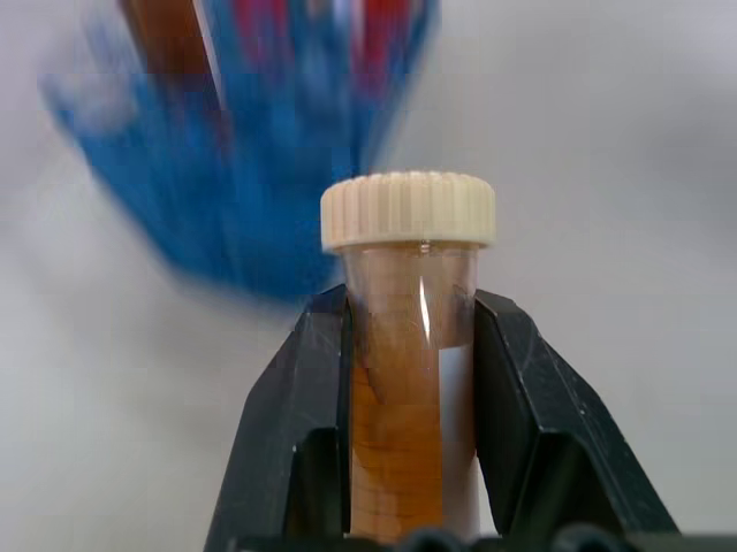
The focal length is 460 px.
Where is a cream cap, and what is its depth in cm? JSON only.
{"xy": [395, 206], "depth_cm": 7.7}
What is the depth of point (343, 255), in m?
0.087
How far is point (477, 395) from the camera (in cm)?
8.2
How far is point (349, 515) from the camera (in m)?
0.068
